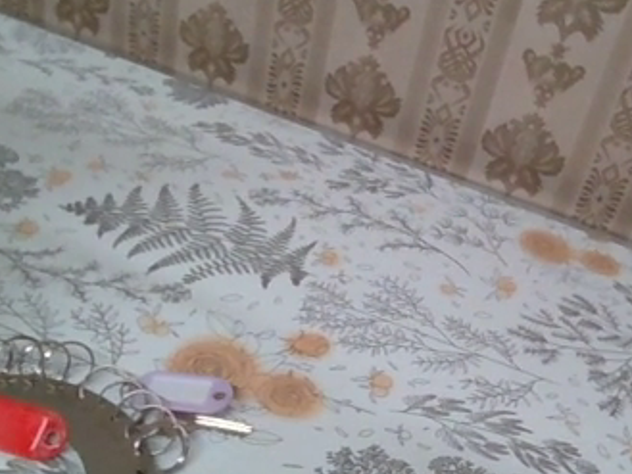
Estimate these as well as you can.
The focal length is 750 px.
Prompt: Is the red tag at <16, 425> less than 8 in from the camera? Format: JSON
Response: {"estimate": false}

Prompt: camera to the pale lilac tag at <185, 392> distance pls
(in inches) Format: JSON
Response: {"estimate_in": 14.5}

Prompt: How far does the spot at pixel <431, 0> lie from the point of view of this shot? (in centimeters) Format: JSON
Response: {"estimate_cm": 56.7}

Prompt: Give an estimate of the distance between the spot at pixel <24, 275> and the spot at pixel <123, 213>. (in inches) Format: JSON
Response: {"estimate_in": 3.1}

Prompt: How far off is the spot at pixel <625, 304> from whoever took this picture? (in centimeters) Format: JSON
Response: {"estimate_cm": 48.9}

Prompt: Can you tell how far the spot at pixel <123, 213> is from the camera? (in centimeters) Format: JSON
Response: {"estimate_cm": 48.8}

